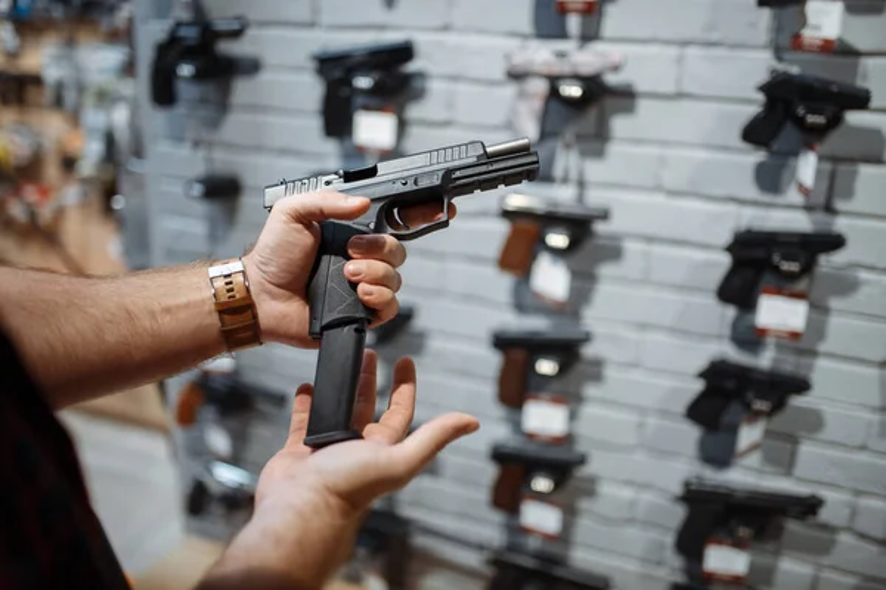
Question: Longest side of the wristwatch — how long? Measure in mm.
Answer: 65 millimetres

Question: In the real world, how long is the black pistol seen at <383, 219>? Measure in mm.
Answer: 237 millimetres

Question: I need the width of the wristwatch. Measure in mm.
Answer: 29 millimetres

